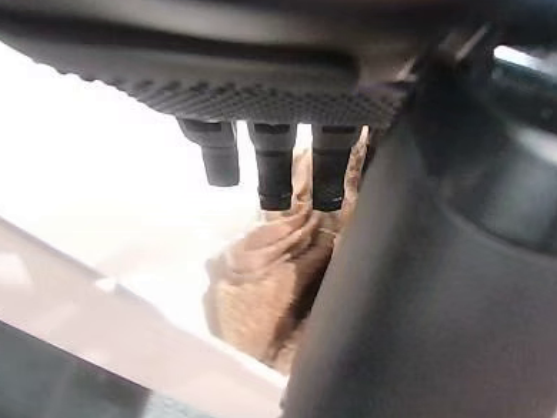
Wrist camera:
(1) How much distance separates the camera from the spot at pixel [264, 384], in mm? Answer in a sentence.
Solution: Looking through the camera, the spot at pixel [264, 384] is about 116 mm away.
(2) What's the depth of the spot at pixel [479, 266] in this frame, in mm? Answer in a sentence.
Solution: Seen from the camera, the spot at pixel [479, 266] lies at a depth of 56 mm.
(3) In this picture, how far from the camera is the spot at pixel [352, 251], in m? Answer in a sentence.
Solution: The estimated depth of the spot at pixel [352, 251] from the camera is 0.077 m.
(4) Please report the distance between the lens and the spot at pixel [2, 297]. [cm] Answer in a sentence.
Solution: From the lens, the spot at pixel [2, 297] is about 10.7 cm away.
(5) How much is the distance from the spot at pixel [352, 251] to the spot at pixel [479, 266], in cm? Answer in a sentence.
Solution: Taking depth into account, the spot at pixel [352, 251] and the spot at pixel [479, 266] are 2.5 cm apart.
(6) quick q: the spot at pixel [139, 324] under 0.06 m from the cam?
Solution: No
